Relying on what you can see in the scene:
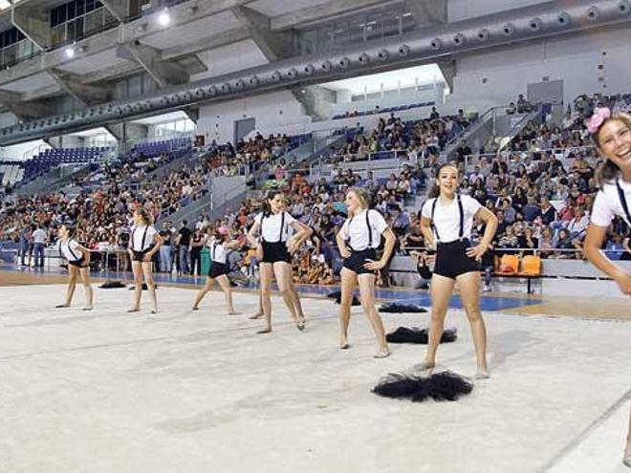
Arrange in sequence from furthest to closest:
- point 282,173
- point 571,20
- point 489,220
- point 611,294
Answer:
point 282,173 > point 571,20 > point 611,294 > point 489,220

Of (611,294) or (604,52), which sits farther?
(604,52)

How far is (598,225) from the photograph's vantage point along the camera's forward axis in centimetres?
310

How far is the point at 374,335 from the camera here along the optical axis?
23.8 feet

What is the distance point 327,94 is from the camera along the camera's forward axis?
29.5 meters

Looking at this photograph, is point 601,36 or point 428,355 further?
point 601,36

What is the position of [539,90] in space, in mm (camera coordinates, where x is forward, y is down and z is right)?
(21772, -5118, 7844)

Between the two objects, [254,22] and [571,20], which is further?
[254,22]

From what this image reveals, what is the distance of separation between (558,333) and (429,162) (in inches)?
476

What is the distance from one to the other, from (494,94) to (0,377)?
20.9 metres

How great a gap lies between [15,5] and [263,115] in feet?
54.8

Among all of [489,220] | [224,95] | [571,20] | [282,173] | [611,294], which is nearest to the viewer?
[489,220]

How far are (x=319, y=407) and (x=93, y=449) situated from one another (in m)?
1.45

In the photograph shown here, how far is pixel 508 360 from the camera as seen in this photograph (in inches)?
226

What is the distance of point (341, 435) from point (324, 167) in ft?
63.1

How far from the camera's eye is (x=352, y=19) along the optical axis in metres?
26.1

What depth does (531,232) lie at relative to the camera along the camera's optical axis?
1391 centimetres

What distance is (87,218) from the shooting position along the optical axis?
90.6ft

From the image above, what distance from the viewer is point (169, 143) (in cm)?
3614

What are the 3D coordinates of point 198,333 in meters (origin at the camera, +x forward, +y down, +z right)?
(7.51, 1.16, -1.41)

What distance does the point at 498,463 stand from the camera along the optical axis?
9.83 ft

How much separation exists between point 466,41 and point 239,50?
1311 centimetres

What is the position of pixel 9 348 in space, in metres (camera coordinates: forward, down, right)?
(6.34, 1.13, -3.10)
